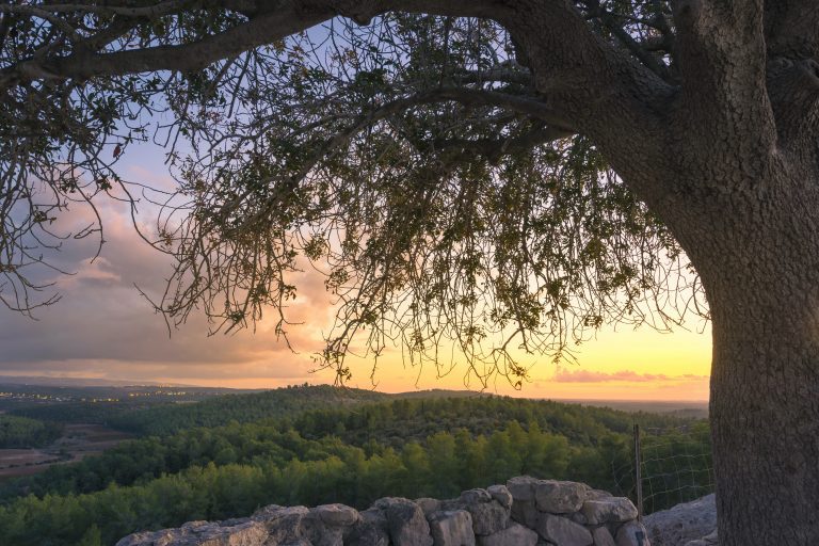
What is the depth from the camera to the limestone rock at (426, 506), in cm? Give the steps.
Edges: (415, 502), (440, 502)
True size across the line of sight ≈ 21.8 cm
Size in pixels = 440 - 415 = 25 px
Focal length ≈ 680 px
Depth = focal length × true size / size in pixels = 680 × 21.8 / 25 = 593.0 cm
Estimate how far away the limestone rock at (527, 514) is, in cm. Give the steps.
Edges: (529, 500), (529, 527)
True size across the line of sight ≈ 23.9 cm
Size in pixels = 527 - 500 = 27 px
Depth = focal length × true size / size in pixels = 680 × 23.9 / 27 = 601.9 cm
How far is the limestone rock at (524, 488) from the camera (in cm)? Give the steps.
Edges: (505, 485), (536, 485)
True size across the line of sight ≈ 26.7 cm
Size in pixels = 536 - 505 = 31 px
Depth = focal length × true size / size in pixels = 680 × 26.7 / 31 = 585.7 cm
